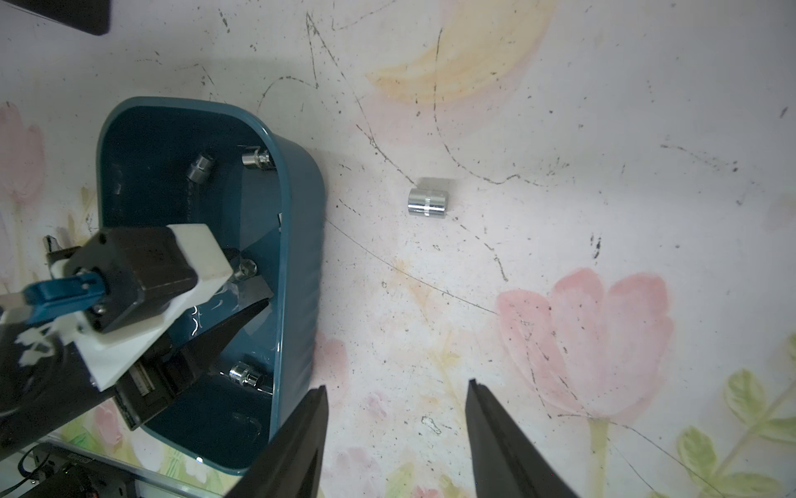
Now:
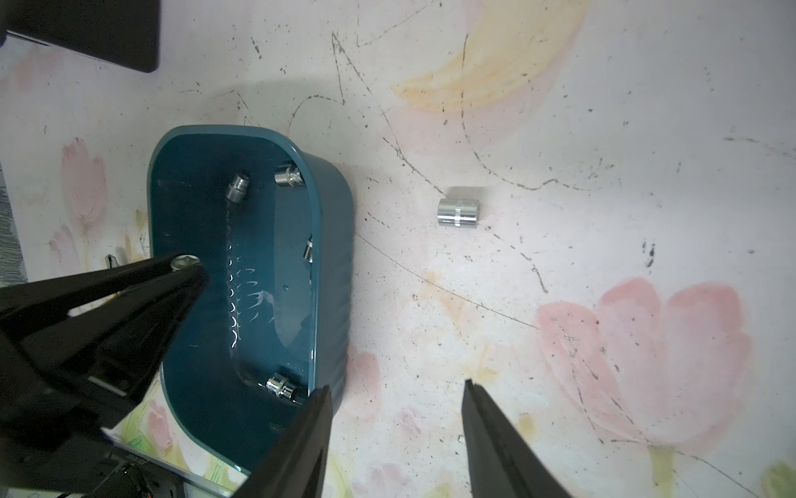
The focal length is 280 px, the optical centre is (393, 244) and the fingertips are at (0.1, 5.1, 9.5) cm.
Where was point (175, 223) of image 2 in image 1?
[128, 203]
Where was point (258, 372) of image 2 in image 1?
[221, 361]
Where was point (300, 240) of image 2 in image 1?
[267, 225]
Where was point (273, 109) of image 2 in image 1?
[241, 88]
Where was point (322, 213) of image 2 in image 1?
[293, 198]
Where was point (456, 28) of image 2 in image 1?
[431, 21]
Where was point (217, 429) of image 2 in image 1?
[176, 421]
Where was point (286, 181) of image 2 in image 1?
[255, 163]
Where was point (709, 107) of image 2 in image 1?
[650, 116]
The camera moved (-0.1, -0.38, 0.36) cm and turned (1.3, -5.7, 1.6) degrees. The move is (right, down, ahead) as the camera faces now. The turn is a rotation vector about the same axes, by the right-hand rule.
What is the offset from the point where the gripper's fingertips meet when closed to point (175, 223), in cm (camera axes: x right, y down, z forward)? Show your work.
In image 1: (128, 203)
Lens distortion: small
Without the rotation = (128, 203) rotated by (-1.3, 5.7, -1.6) degrees = (176, 219)
Parallax in y = 219 - 223 = -4 px, too small to triangulate
Depth ≈ 23.5 cm
Right of the camera = (x - centre x) × depth / focal length = (175 - 393) × 23.5 / 280 = -18.3 cm
Down from the camera = (y - centre y) × depth / focal length = (223 - 244) × 23.5 / 280 = -1.8 cm
Offset = (right, down, depth) - fingertips = (-18.3, -1.8, 23.5) - (0.1, 5.1, 9.5) = (-18.4, -6.9, 14.0) cm
If I closed now, would that point be between the fingertips? no
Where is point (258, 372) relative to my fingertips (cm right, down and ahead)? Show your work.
In image 1: (221, 361)
Lens distortion: small
Without the rotation = (221, 361) rotated by (-1.3, 5.7, -1.6) degrees = (259, 366)
Parallax in y = 366 - 372 = -6 px, too small to triangulate
Depth ≈ 29.0 cm
Right of the camera ≈ -14.0 cm
Down from the camera ≈ 12.4 cm
Offset = (right, down, depth) - fingertips = (-14.0, 12.4, 29.0) - (0.1, 5.1, 9.5) = (-14.1, 7.3, 19.5) cm
If I closed now, would that point be between the fingertips? no
